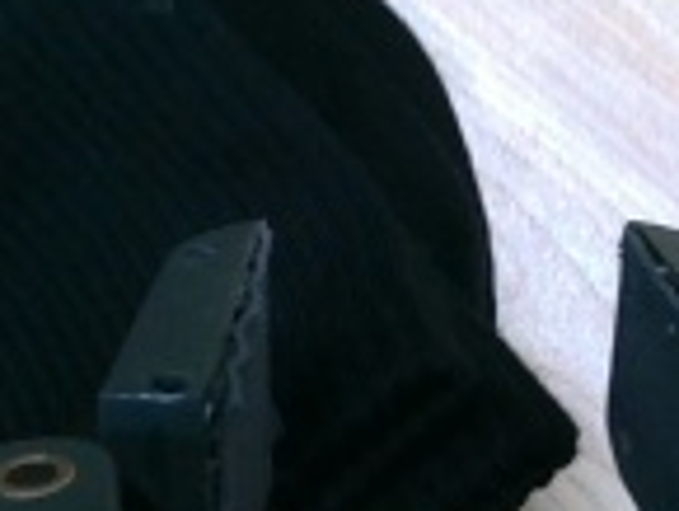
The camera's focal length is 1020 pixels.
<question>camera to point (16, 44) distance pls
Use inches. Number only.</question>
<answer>5.4</answer>
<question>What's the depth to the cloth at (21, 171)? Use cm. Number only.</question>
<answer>13.2</answer>
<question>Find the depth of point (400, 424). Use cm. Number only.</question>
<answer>12.9</answer>
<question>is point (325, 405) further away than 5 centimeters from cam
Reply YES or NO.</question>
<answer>YES</answer>
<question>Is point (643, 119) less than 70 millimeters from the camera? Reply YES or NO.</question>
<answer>NO</answer>
